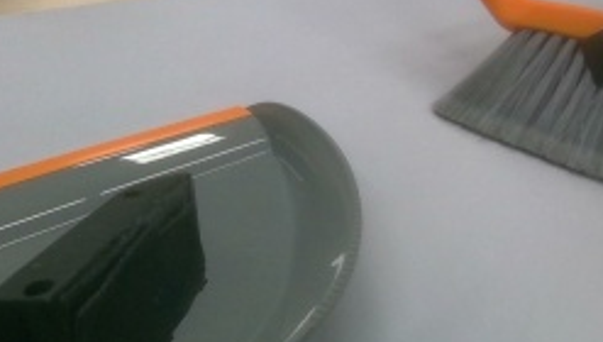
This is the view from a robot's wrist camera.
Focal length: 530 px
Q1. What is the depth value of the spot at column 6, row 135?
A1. ~0.249 m

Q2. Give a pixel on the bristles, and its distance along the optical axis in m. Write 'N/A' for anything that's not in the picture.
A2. column 599, row 113, 0.237 m

